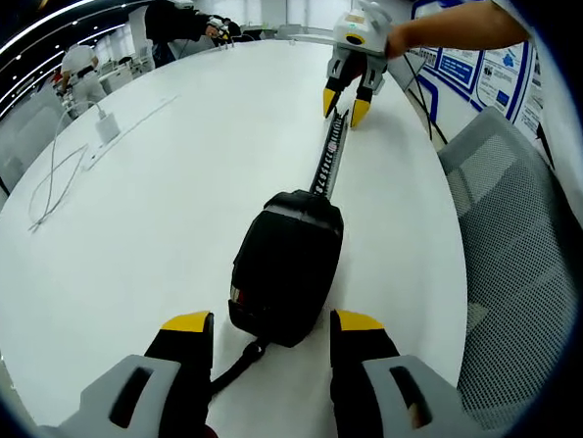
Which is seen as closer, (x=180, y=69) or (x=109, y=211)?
(x=109, y=211)

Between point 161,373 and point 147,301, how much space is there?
11.6 centimetres

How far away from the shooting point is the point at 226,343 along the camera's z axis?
4.91 inches

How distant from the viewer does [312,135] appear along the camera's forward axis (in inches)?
11.05

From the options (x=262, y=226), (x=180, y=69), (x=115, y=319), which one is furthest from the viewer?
(x=180, y=69)

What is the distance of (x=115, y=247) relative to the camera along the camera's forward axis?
15.7cm

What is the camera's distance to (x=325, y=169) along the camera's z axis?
0.223 meters

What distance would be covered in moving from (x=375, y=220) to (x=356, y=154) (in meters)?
0.110

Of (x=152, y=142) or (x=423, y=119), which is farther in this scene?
(x=423, y=119)

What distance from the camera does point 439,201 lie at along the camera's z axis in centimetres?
22.6

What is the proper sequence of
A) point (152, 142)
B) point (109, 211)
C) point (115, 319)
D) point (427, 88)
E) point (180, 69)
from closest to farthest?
point (115, 319) → point (109, 211) → point (152, 142) → point (180, 69) → point (427, 88)

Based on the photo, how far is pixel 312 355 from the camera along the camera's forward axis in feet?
0.409

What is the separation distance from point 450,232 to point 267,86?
0.458m

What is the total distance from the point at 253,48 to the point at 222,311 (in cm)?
128.6

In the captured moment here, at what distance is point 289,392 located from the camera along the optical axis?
0.349ft

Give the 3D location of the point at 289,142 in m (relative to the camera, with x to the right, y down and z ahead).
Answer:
(-0.002, -0.102, 0.266)

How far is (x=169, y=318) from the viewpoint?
0.422 feet

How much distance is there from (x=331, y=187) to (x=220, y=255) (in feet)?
0.426

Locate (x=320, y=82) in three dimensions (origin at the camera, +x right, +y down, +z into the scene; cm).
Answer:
(8.2, -35.4, 45.5)

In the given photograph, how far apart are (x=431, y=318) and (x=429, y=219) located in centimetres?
11.7

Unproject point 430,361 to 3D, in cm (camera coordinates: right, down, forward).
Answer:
(12.2, 12.1, 11.6)

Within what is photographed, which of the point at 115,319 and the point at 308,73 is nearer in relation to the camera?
the point at 115,319

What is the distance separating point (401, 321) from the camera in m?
0.140
